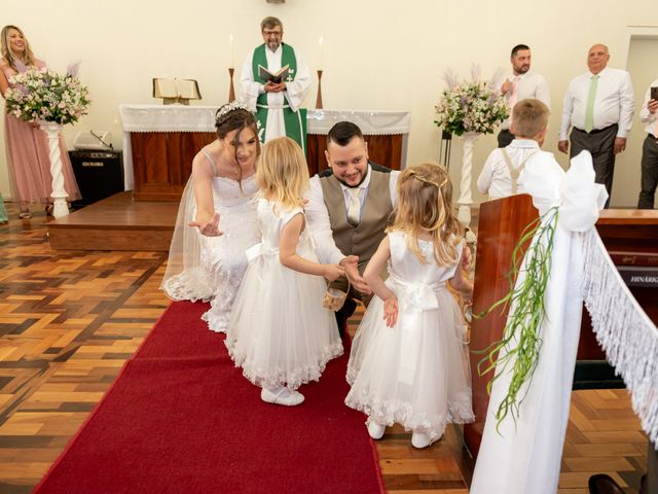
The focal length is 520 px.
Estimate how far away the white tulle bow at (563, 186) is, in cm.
135.6
